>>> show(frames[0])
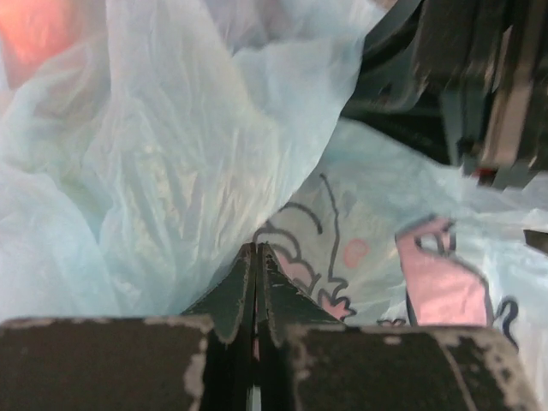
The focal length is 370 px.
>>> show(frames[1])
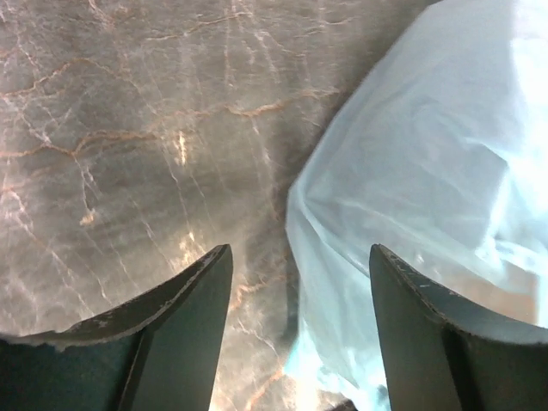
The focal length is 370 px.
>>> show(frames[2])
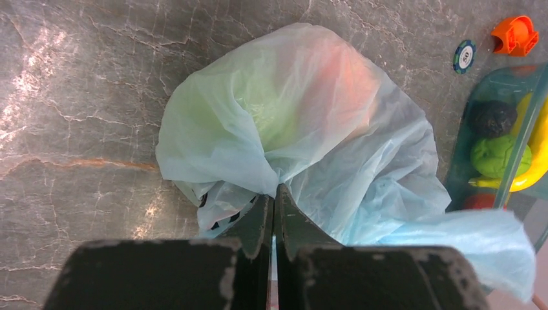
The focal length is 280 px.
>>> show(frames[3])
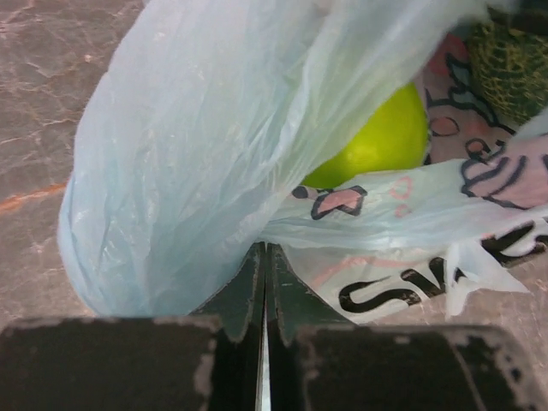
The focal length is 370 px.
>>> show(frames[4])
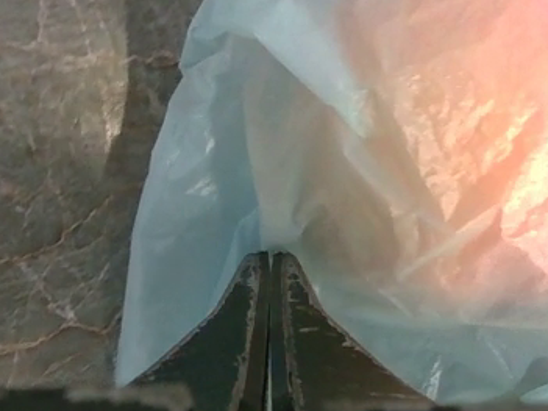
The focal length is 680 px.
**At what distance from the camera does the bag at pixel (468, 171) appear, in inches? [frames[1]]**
5.2

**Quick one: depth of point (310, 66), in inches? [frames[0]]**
6.2

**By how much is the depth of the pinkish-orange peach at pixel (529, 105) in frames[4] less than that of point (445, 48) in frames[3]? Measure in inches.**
5.0

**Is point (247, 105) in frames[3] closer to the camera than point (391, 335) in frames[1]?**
no

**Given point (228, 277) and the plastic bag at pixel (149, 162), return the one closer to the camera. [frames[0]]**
point (228, 277)

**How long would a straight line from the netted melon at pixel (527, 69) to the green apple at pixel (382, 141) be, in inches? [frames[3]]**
3.8

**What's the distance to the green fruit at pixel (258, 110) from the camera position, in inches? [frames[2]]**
5.7

